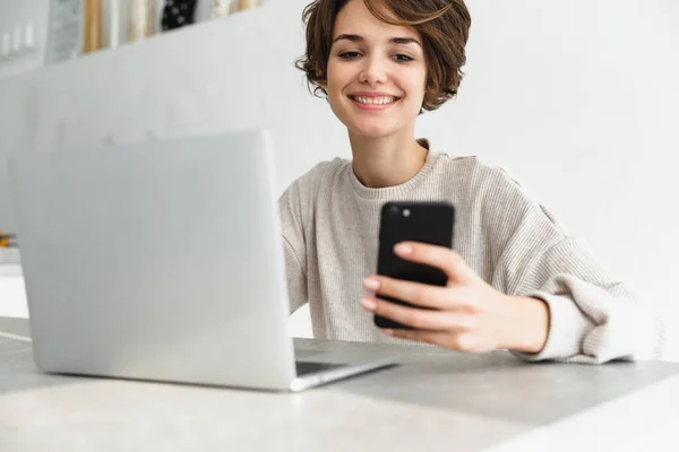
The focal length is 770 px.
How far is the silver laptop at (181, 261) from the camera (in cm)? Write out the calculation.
Opposite edges: (34, 359), (396, 359)
True span ≈ 34.8 cm
Span in the image = 396 - 34 = 362 px
Depth = focal length · true span / span in the image = 770 · 34.8 / 362 = 74.0 cm
